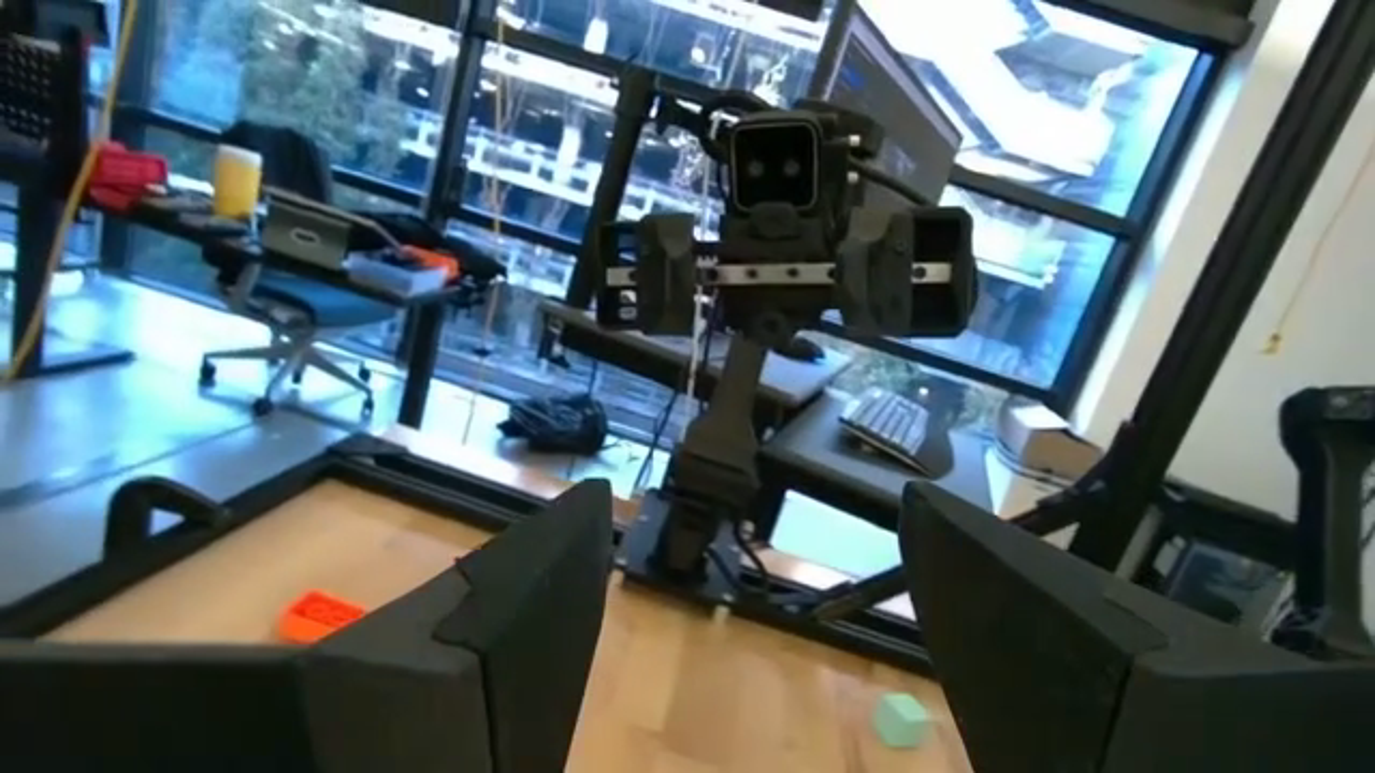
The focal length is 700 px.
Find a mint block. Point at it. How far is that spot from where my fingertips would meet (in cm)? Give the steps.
Where the fingertips would meet: at (758, 514), depth ≈ 11.0 cm
Mint block: at (903, 720), depth ≈ 58.0 cm
Forward = object depth − fingertip depth = 58.0 − 11.0 = 47.0 cm
Right of the fingertips ≈ 16.6 cm
Down from the fingertips ≈ 25.6 cm
Total distance = √(forward² + right² + down²) = √(47.0² + 16.6² + 25.6²) = 56.0 cm
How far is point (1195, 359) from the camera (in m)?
0.60
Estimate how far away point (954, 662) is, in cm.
8.6
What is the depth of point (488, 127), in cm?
341.9
